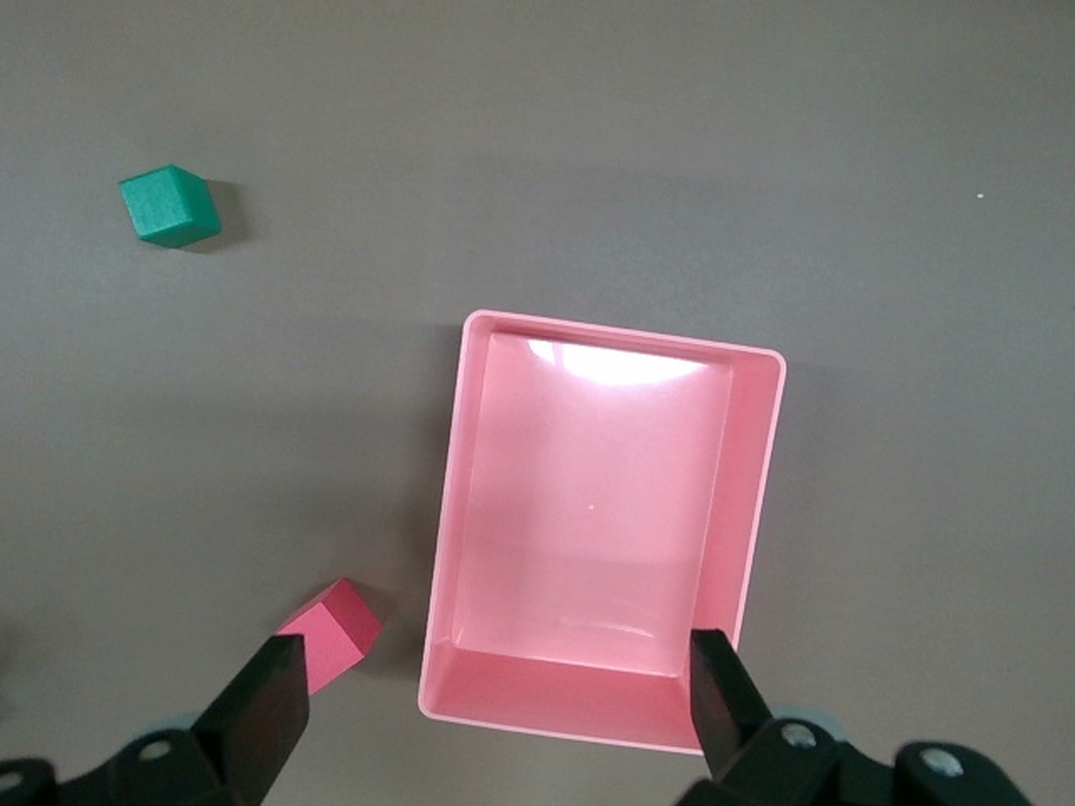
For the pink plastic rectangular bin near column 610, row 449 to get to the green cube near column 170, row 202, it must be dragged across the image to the left.
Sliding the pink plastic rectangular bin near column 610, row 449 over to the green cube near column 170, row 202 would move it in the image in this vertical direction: up.
